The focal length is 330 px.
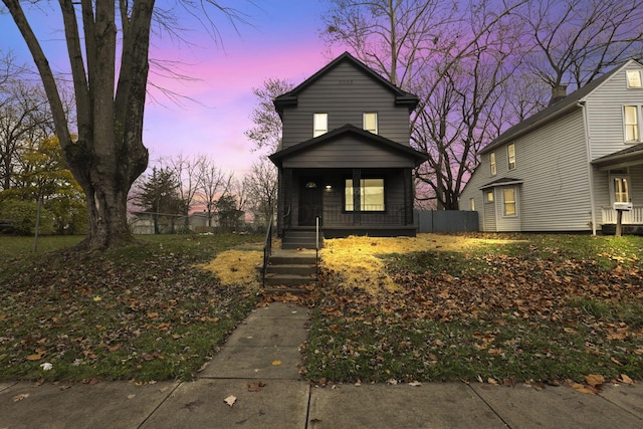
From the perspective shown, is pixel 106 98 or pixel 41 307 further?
pixel 106 98

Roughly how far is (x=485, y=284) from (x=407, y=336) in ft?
11.5

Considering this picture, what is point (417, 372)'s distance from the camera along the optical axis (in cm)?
371

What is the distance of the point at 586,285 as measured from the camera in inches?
278

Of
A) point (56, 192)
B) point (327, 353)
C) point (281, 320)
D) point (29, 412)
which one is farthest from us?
point (56, 192)

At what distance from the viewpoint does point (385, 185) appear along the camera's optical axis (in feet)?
50.2

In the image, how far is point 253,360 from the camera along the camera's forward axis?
13.6 feet

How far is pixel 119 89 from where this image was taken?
955 cm

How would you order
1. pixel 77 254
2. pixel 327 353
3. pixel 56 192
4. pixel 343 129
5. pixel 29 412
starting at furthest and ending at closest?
pixel 56 192 > pixel 343 129 > pixel 77 254 > pixel 327 353 > pixel 29 412

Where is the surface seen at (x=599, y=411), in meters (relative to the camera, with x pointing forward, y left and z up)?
(3.03, -2.55, -1.81)

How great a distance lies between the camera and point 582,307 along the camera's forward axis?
231 inches

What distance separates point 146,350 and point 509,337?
4.92 metres

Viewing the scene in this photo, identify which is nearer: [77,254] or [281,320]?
[281,320]

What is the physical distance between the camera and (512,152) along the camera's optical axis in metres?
21.0

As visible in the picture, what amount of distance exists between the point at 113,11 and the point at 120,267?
699 centimetres

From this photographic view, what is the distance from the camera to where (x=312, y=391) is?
133 inches

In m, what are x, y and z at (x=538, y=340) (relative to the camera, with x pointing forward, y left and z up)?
(4.54, -2.98, -1.73)

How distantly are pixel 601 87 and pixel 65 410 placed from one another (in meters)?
21.1

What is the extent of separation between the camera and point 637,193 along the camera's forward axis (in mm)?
14859

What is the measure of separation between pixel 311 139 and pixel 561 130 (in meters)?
12.9

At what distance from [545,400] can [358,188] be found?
10.8m

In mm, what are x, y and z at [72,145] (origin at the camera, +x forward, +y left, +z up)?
(8562, 6458, 1800)

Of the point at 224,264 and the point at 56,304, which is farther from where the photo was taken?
the point at 224,264
